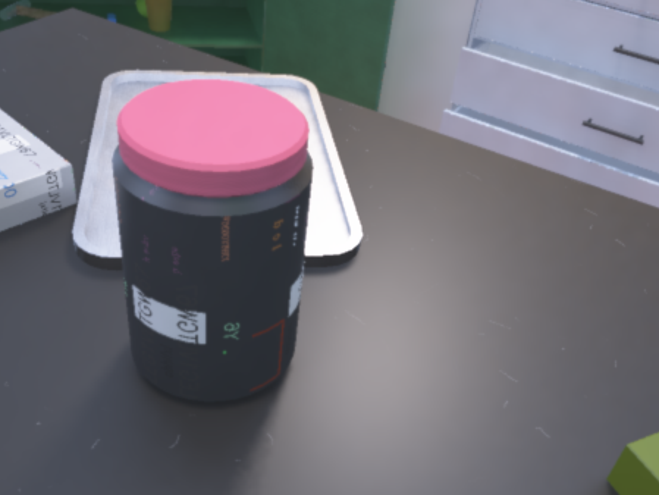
| further back: the point at (329,301) or the jar at (212,234) | The point at (329,301) |
| the point at (308,182) observed depth | 31cm |
| distance camera to the point at (172,207) | 28cm |
